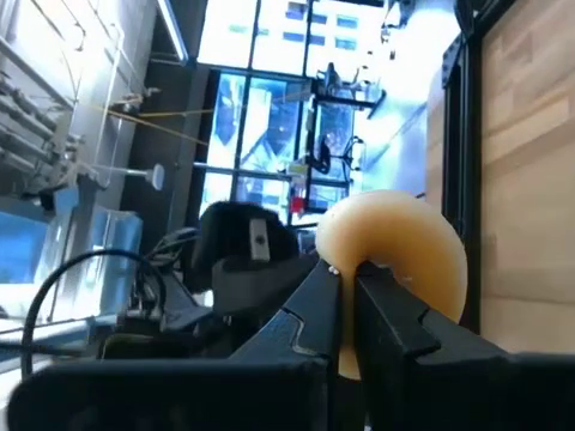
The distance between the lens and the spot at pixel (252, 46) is 437.9 cm.
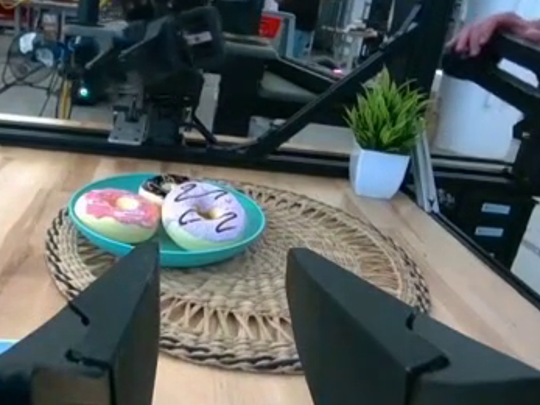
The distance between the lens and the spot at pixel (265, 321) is 36.3 cm.
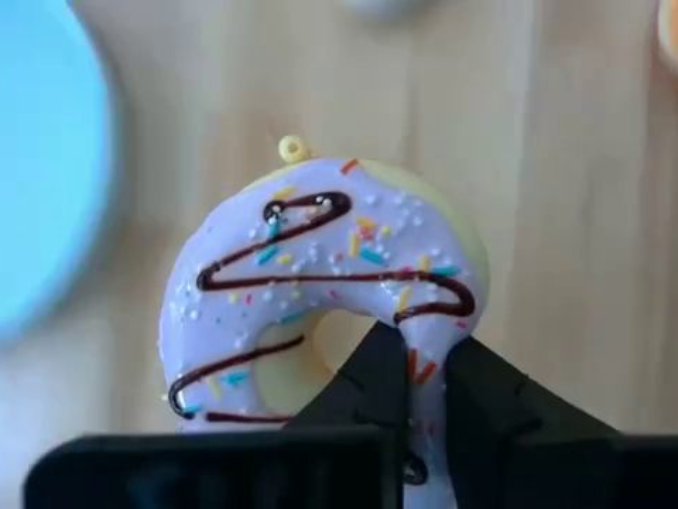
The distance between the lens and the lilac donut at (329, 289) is 9.7 cm.
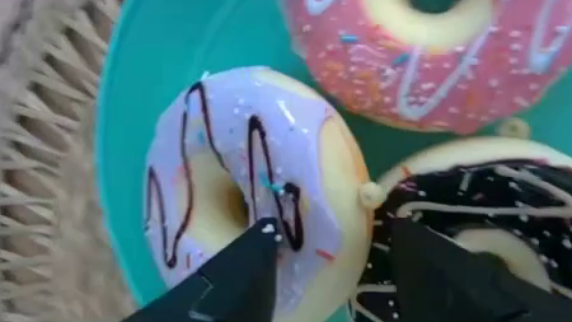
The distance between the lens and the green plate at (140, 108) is 13.9 cm.
